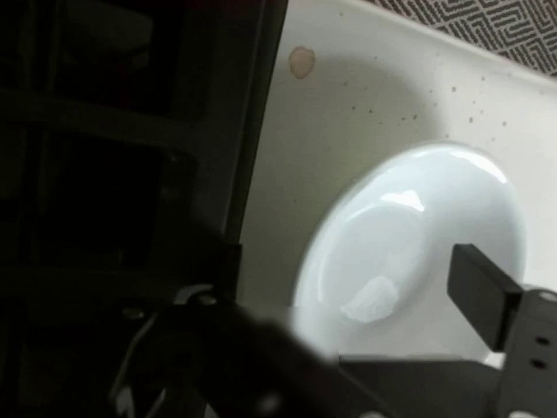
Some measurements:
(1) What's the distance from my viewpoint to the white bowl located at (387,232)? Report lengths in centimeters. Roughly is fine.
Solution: Around 21 cm
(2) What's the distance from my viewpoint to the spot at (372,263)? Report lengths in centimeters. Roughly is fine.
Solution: Around 22 cm
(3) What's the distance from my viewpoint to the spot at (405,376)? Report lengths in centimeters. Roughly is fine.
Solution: Around 9 cm
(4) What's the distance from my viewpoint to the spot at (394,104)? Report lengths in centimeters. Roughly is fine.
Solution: Around 21 cm
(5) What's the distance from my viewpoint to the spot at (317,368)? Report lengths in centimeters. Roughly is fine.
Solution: Around 8 cm
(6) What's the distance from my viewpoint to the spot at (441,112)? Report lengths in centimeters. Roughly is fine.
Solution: Around 22 cm
